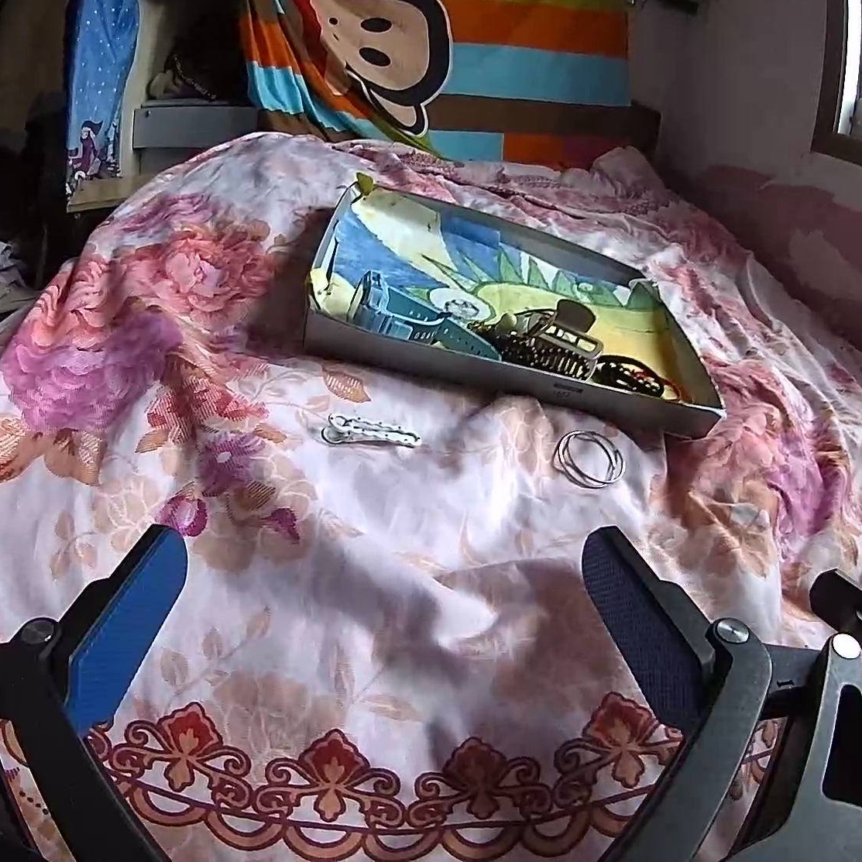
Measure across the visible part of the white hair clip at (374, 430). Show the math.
Physical size ≈ 5.5 cm
Edges: (321, 429), (414, 432)
Size in the image = sqrt((414 - 321)^2 + (432 - 429)^2) = 93 px
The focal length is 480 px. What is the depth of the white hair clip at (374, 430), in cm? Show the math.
Distance from the camera = focal length * physical size / size in the image = 480 * 5.5 / 93 = 28.4 cm
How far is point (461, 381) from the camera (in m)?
0.32
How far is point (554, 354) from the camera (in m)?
0.33
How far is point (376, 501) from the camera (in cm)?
22.6
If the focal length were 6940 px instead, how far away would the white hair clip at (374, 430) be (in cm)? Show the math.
Distance from the camera = focal length * physical size / size in the image = 6940 * 5.5 / 93 = 410.4 cm
